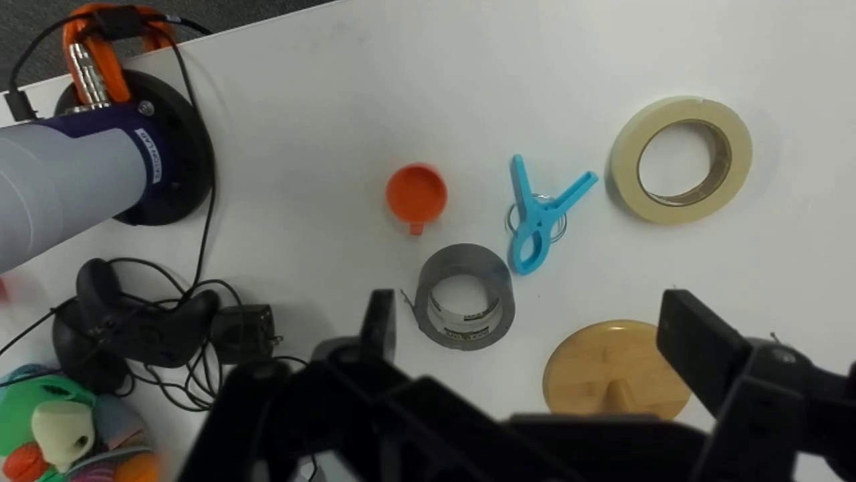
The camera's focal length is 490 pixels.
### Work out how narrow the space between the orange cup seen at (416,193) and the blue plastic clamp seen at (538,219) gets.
64 mm

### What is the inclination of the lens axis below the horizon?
66 degrees

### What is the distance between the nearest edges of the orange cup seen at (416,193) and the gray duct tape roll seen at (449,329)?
34 mm

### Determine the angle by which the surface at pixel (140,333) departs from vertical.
86 degrees

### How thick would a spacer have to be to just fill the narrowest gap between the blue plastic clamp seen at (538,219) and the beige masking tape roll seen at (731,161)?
11 mm

